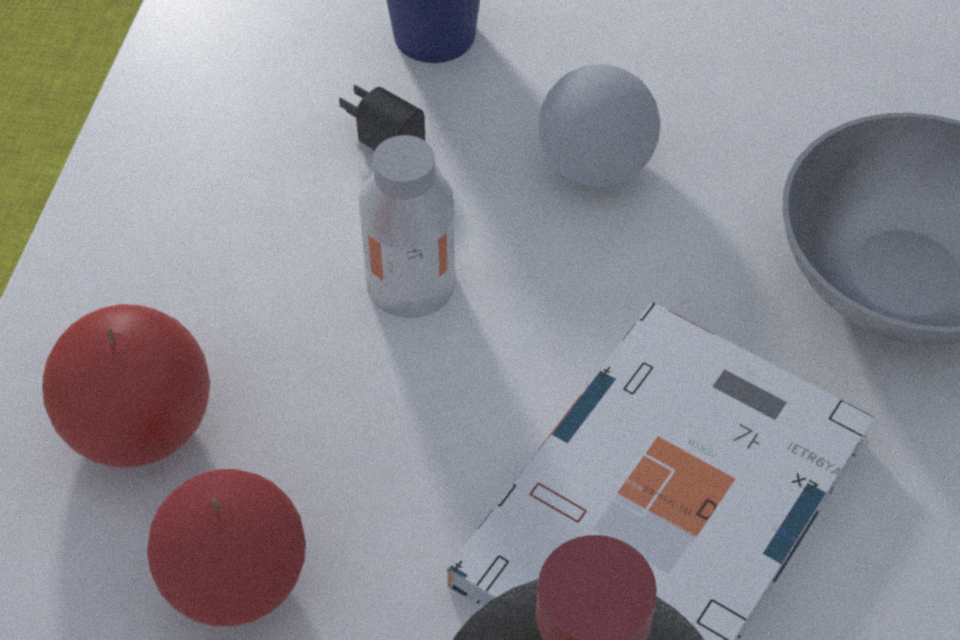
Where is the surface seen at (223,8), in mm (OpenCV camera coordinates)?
(-157, -191, 977)

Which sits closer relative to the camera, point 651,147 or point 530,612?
point 530,612

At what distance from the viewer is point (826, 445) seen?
769 millimetres

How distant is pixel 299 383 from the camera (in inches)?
32.04

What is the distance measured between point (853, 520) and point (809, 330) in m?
0.113

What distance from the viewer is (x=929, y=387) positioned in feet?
2.665

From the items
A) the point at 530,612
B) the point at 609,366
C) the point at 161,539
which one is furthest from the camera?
the point at 609,366

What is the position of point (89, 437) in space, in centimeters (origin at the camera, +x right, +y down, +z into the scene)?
(-18.1, 5.4, 73.9)

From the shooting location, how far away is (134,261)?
861 mm

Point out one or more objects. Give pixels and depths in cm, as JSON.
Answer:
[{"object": "ball", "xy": [599, 125], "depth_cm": 84.1}, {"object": "plug", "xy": [384, 116], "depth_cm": 87.9}]

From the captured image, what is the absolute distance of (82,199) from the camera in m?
0.887

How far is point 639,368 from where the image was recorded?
2.610 ft

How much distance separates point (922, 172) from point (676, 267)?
0.145 metres

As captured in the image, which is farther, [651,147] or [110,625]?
[651,147]

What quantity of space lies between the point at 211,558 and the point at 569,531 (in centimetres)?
16.6

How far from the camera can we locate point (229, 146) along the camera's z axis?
91.0cm

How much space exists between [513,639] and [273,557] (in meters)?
0.283

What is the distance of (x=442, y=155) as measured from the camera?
906 mm
